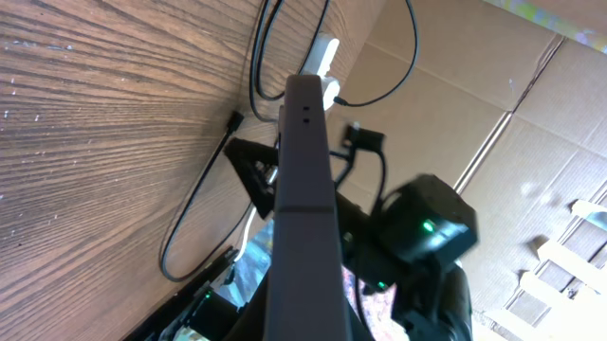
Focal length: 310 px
- Which is farther out, the spot at pixel (193, 134) or the spot at pixel (487, 116)? Answer in JSON.
- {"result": "spot at pixel (487, 116)"}
- What distance is the spot at pixel (465, 260) from the camera at, in cm? Answer in JSON.
- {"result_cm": 92.8}
- How far does the camera sit from the spot at pixel (378, 146), in cm? Answer in JSON.
- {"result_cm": 30.3}
- Tell me how far into the scene the spot at pixel (238, 145) sits, measured from the camera. Use cm. Answer in JSON.
- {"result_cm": 28.3}
- Estimate the distance that separates the spot at pixel (487, 116) and the spot at pixel (175, 299). Use cm. Answer in JSON.
- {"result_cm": 86.4}
- For this image, determine the depth of the spot at pixel (111, 63). Use cm. Answer in JSON.
- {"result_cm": 16.6}
- Quick one: depth of the spot at pixel (175, 299), in cm? Answer in JSON.
- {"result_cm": 45.3}
- distance the spot at pixel (193, 134) and the spot at pixel (238, 145)
Use cm. Answer in JSON.
- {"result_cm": 4.2}
